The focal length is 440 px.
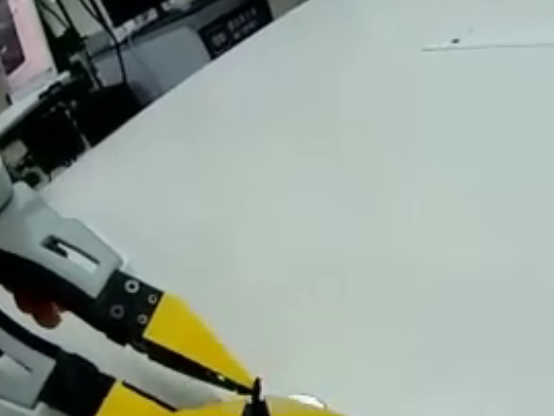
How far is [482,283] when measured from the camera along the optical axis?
0.602 feet

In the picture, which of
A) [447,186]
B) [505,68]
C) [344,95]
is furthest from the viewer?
[344,95]

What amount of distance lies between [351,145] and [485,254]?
0.521 feet

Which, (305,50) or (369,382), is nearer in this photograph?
(369,382)

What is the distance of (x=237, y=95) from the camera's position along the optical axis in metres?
0.537

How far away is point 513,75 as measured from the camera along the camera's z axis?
1.039ft

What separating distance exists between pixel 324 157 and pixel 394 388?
0.667ft

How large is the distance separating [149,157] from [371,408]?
40.6cm

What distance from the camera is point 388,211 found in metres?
0.252

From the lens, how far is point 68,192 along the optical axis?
1.693 ft

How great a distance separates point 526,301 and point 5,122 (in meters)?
0.783

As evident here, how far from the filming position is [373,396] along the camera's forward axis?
0.163 meters

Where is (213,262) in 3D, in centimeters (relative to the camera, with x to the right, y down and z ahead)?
(-4.1, 3.5, 27.8)

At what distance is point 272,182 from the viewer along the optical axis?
33.1 cm

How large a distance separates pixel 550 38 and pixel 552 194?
0.243 metres

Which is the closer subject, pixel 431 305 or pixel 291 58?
pixel 431 305

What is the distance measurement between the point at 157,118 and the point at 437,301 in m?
0.515

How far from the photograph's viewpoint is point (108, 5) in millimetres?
2324

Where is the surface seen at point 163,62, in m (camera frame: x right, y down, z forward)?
(-0.605, -0.786, 2.212)

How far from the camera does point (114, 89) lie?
245.4 cm

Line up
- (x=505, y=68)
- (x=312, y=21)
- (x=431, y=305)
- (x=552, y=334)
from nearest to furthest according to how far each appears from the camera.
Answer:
(x=552, y=334) < (x=431, y=305) < (x=505, y=68) < (x=312, y=21)

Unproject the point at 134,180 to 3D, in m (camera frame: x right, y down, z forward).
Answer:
(-0.152, -0.029, 0.450)

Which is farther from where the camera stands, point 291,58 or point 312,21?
point 312,21
